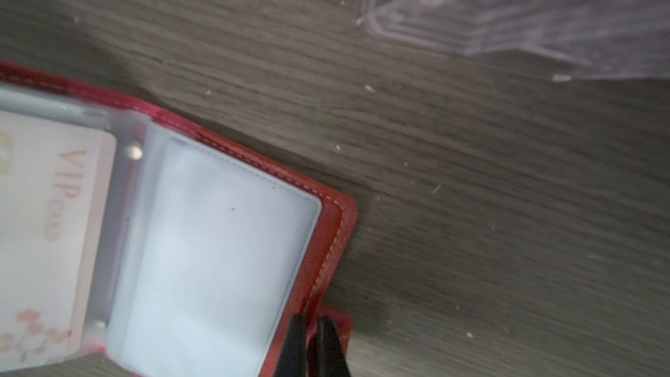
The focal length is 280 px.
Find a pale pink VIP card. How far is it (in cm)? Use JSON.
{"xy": [19, 172], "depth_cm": 7.6}
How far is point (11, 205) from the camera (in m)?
0.077
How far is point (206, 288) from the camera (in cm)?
10.1
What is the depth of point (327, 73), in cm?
8.6
